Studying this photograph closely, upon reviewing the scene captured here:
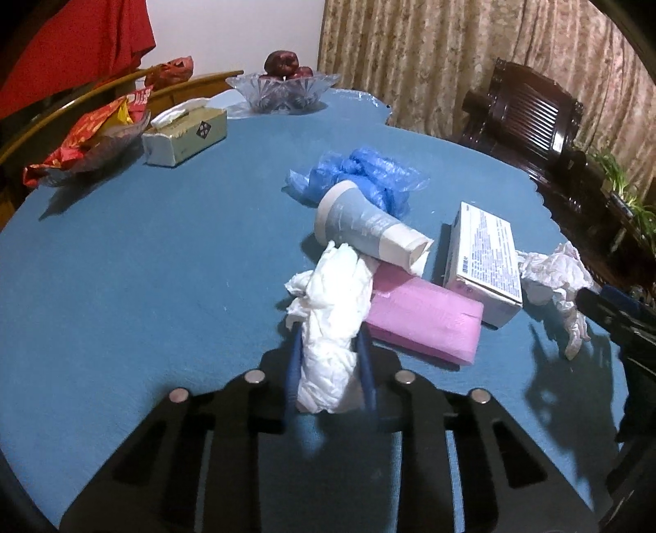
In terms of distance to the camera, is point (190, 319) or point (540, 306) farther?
point (540, 306)

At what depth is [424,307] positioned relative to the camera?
0.447 ft

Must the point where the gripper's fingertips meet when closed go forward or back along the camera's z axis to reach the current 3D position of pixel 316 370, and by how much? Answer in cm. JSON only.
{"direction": "back", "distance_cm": 3.2}

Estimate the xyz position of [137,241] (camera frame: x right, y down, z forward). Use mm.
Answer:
(-183, -26, 188)

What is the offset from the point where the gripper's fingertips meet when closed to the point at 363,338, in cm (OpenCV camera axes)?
(1.5, -0.5, -2.4)

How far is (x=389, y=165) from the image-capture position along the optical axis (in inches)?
8.10

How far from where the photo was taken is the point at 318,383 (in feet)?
0.32

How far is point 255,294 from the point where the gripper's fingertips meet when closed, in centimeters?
6.2

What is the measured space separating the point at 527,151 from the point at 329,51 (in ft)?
6.24

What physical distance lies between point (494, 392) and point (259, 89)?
0.59 meters

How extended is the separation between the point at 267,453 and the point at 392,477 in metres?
0.07

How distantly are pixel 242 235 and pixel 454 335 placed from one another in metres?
0.17

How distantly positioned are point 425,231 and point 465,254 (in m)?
0.07

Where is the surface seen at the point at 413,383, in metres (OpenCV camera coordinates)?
(0.027, 0.037, 0.073)

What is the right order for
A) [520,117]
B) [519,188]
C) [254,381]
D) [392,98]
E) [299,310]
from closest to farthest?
1. [254,381]
2. [299,310]
3. [519,188]
4. [520,117]
5. [392,98]

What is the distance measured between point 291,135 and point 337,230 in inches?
11.17

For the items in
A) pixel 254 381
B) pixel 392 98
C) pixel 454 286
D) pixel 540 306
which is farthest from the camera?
pixel 392 98

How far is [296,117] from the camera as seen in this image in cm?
42.1

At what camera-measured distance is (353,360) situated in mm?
102

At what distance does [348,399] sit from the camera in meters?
0.10

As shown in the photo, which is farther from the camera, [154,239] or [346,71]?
[346,71]

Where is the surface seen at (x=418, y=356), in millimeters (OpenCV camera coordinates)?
(54, 53, 140)

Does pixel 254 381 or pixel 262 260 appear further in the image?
pixel 262 260

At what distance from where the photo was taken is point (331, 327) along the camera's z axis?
0.361 ft

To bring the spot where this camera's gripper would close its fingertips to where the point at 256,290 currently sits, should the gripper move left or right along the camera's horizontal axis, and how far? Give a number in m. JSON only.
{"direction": "left", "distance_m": 0.049}

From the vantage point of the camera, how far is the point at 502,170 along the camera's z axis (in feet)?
1.16

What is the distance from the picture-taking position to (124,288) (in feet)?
0.50
